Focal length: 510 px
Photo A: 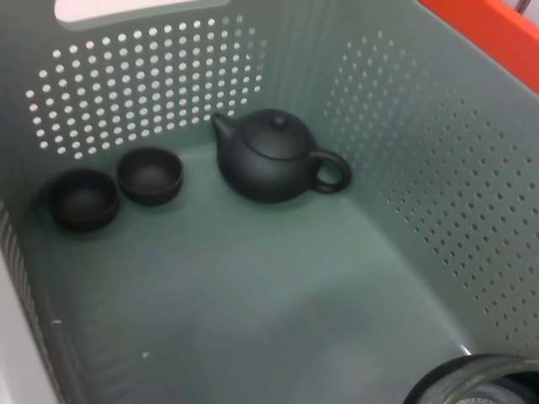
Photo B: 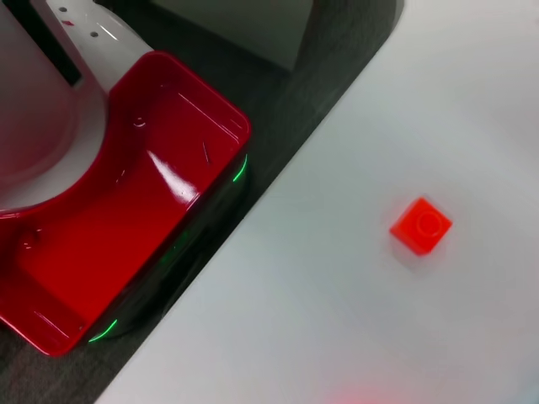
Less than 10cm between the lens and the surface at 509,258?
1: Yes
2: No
2
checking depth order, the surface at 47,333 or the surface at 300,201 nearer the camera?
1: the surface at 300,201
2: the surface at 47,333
1
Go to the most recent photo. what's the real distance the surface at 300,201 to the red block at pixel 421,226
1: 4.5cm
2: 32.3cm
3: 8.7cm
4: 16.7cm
1
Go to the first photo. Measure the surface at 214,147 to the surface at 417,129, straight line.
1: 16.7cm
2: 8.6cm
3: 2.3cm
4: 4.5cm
1
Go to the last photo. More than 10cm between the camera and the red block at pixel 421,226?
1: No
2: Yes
2
